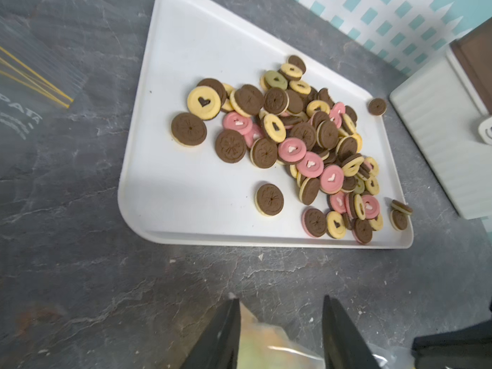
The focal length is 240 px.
The gripper needs to line up with the ziploc bag at [5, 84]; what side-to-side move does that take?
Options: 18.2 cm left | 18.2 cm right
18.2 cm left
How far is the tray at [184, 195] from the end of the gripper fingers?
Options: 13.6 cm | 8.5 cm | 21.7 cm | 5.3 cm
13.6 cm
What's the distance from my viewpoint to the ziploc bag at [5, 84]?
Options: 15.8 cm | 8.5 cm
15.8 cm
In the gripper frame, where vertically is the ziploc bag at [5, 84] compared with the gripper's line of pointing?
Options: 6.9 cm down | 6.9 cm up
6.9 cm up
